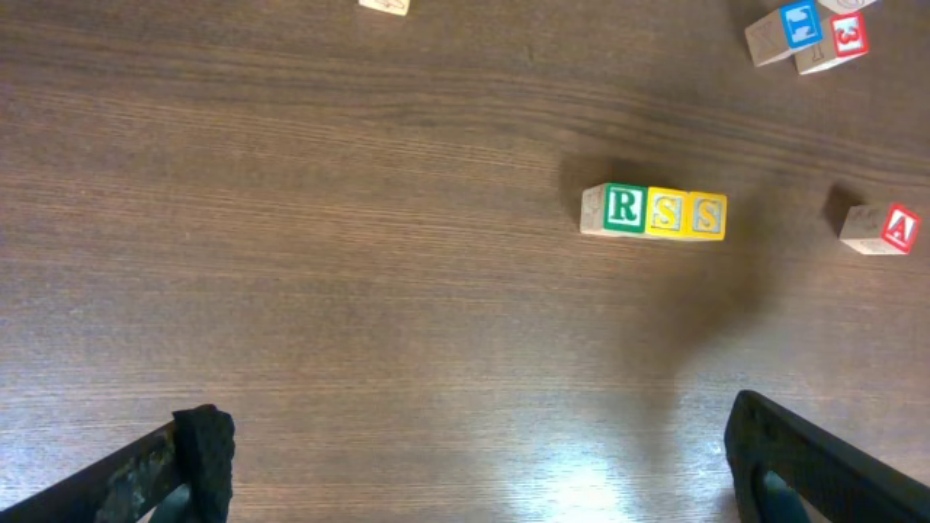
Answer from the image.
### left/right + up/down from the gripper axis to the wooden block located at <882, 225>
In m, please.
right: 0.312, down: 0.057

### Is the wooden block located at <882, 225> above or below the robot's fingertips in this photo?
above

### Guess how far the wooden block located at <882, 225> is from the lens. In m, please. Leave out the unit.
0.349

